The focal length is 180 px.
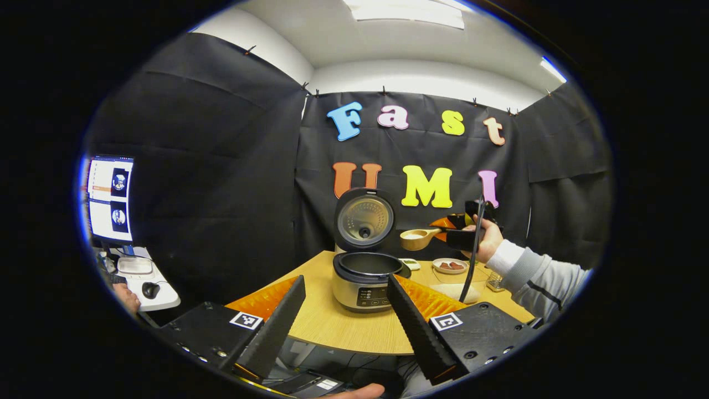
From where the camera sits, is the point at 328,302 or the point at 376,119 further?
the point at 376,119

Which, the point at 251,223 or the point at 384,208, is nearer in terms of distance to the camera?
the point at 384,208

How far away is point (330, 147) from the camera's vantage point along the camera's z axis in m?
1.149

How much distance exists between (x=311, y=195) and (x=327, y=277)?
634 millimetres

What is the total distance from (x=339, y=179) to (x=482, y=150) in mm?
1070

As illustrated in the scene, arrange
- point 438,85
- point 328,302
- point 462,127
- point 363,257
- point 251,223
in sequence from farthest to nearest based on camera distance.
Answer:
1. point 438,85
2. point 462,127
3. point 251,223
4. point 363,257
5. point 328,302

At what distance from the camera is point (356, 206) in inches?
22.54

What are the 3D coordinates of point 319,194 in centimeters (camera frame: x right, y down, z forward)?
(-22.4, -5.8, 112.3)

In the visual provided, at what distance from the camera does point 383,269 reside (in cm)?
50.2

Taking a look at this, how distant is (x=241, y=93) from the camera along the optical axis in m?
0.620

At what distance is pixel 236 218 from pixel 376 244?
71.4 cm

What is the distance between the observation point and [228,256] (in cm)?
70.5

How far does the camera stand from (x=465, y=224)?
34.8 cm

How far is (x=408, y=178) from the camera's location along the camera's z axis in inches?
42.92

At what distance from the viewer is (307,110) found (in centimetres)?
113.9

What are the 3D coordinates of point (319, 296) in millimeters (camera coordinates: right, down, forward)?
(-112, 346, 488)

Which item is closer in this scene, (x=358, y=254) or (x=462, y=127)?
(x=358, y=254)

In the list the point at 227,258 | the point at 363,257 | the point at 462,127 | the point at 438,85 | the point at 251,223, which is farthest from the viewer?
the point at 438,85

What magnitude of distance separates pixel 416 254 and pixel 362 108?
1.213 m

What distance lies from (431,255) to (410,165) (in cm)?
68.3

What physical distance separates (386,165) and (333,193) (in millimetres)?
399

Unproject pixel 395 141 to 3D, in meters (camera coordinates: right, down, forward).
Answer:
(0.278, -0.473, 1.100)

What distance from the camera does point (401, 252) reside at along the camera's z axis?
1.059 metres
